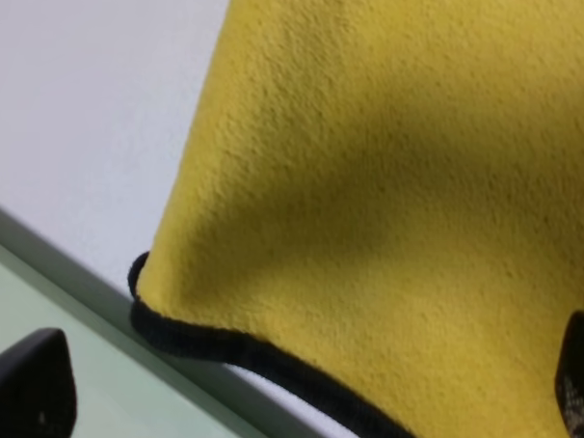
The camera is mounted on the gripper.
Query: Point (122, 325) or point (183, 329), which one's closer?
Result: point (183, 329)
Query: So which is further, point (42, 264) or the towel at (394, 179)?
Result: point (42, 264)
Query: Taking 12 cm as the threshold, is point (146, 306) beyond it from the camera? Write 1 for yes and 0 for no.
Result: 1
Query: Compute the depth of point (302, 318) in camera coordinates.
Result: 15.8 cm
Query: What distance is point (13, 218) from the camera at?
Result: 22.4 cm
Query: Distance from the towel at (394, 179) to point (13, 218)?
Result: 15.3 cm
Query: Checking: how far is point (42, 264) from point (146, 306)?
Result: 8.5 cm
